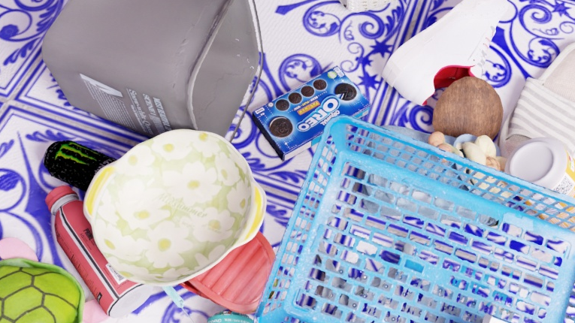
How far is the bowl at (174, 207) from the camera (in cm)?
79.5
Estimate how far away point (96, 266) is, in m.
0.799
